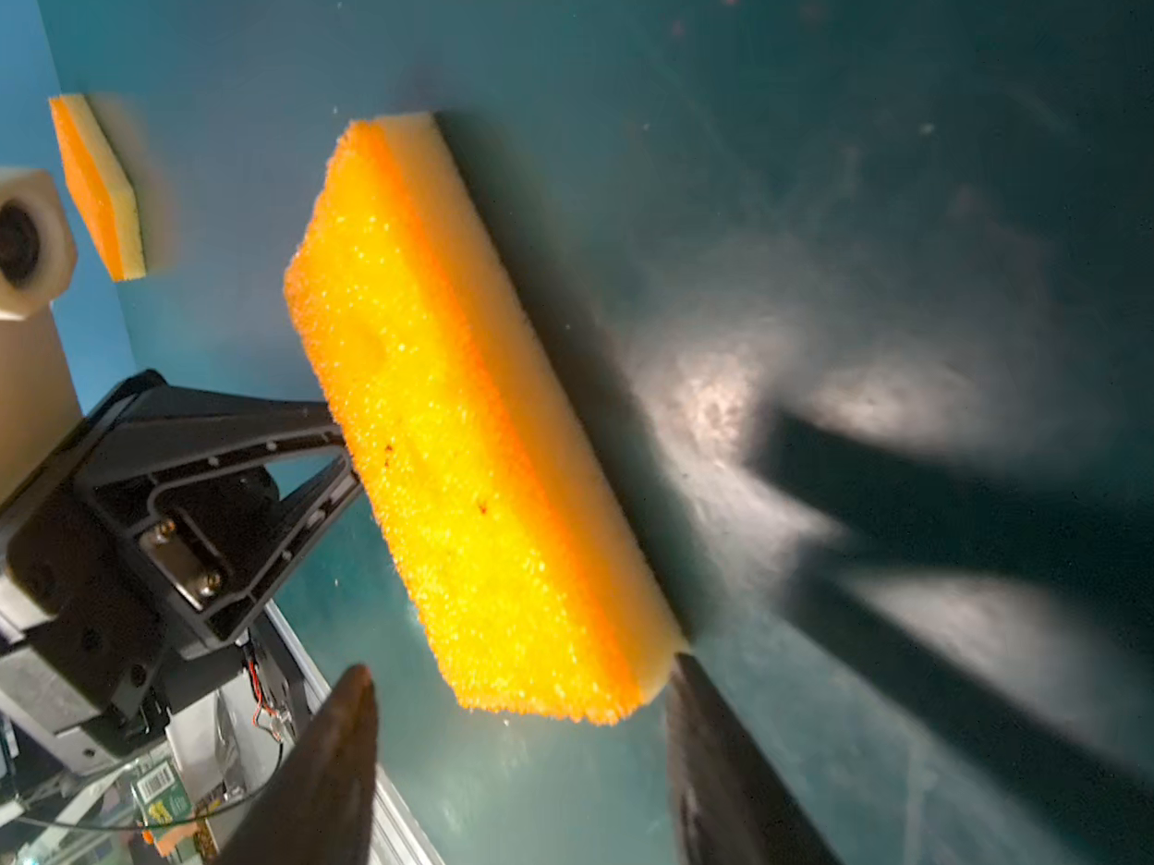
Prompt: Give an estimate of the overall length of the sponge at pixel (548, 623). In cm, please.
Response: 11.6 centimeters

